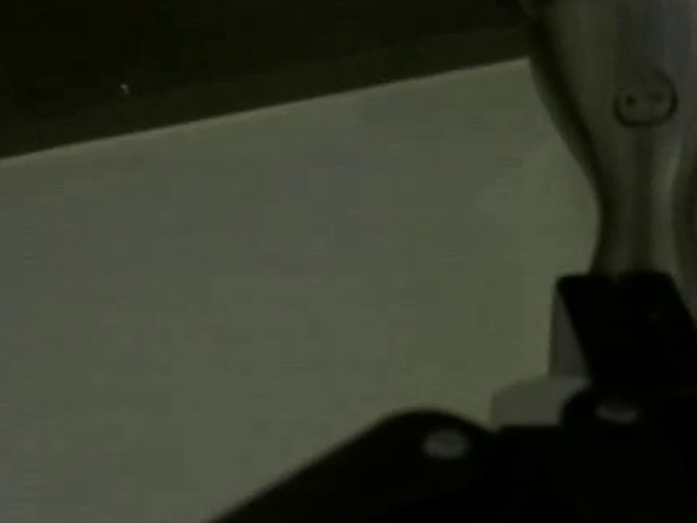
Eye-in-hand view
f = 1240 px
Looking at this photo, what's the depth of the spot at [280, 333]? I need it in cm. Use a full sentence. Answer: In this image, the depth of the spot at [280, 333] is roughly 37.2 cm.
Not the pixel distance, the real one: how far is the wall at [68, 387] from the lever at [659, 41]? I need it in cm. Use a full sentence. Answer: Measured point to point, the wall at [68, 387] and the lever at [659, 41] are 23.6 cm apart.
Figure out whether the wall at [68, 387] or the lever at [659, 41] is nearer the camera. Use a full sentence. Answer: Between the lever at [659, 41] and the wall at [68, 387], the one closer to the camera is the lever.
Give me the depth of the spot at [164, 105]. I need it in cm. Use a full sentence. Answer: The spot at [164, 105] has a depth from the camera of 39.7 cm.
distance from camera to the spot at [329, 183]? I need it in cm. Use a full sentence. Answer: The spot at [329, 183] appears at a camera distance of 37.9 cm.
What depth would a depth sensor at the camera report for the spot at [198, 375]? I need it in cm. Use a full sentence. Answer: The range from the camera to the spot at [198, 375] is 37.7 cm.
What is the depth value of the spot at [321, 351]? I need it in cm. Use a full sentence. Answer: The camera depth at the spot at [321, 351] is 36.6 cm.
